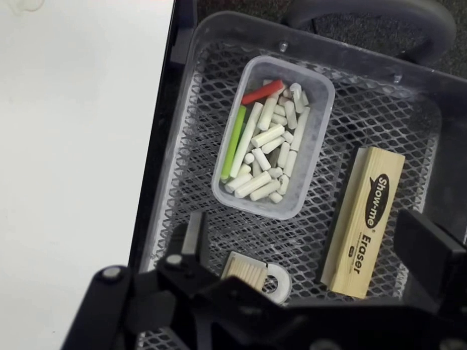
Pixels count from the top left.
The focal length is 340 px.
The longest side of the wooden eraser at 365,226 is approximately 15.1 centimetres.
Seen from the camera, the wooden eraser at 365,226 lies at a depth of 34.4 centimetres.
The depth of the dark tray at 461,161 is 35.0 centimetres.
